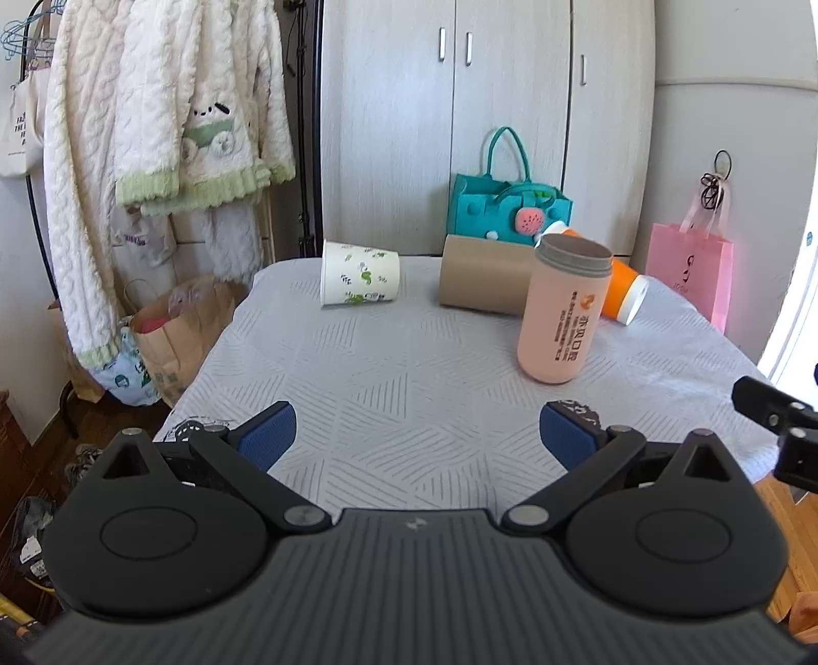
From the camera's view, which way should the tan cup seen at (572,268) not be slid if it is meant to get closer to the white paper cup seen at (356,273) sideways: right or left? right
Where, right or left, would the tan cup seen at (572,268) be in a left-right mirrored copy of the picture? left
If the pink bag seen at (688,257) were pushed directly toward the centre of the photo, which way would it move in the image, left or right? left
